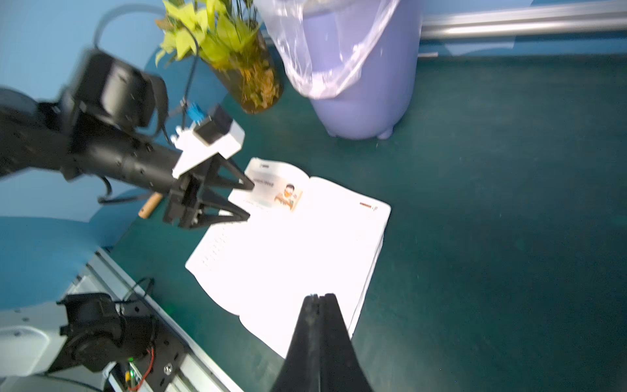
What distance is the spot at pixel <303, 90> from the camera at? 12.2 inches
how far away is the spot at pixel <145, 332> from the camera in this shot 15.4 inches
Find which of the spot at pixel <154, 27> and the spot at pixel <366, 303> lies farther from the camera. the spot at pixel <154, 27>
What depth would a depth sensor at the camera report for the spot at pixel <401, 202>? 15.3 inches
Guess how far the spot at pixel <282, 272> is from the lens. 15.5 inches
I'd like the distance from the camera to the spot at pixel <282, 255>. 16.1 inches
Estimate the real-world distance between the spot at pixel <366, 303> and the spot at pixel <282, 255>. 6.5 inches
